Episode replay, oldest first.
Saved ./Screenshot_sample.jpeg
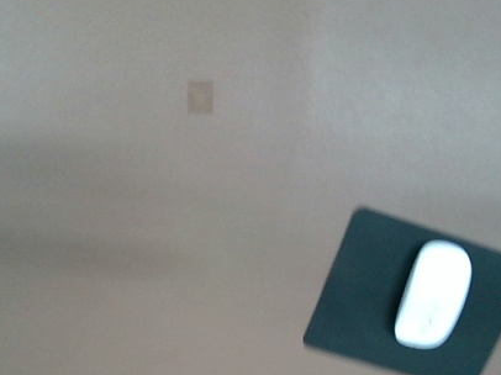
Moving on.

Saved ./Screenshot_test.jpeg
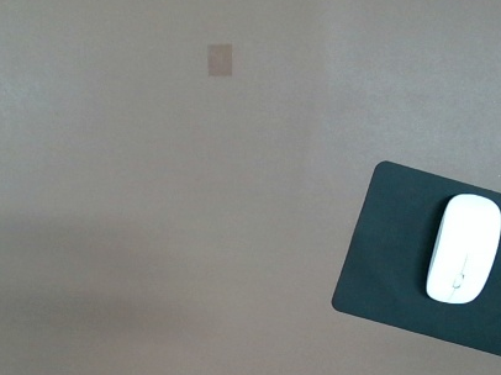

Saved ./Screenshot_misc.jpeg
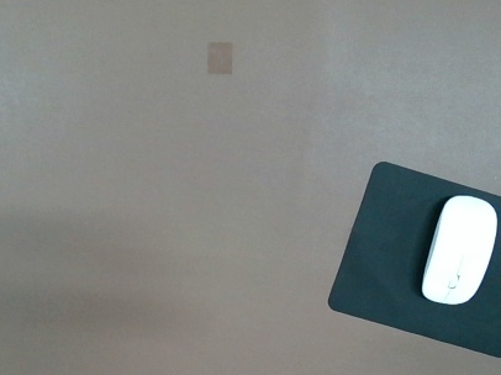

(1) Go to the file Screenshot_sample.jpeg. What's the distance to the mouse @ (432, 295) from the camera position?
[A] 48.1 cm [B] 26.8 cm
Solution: [A]
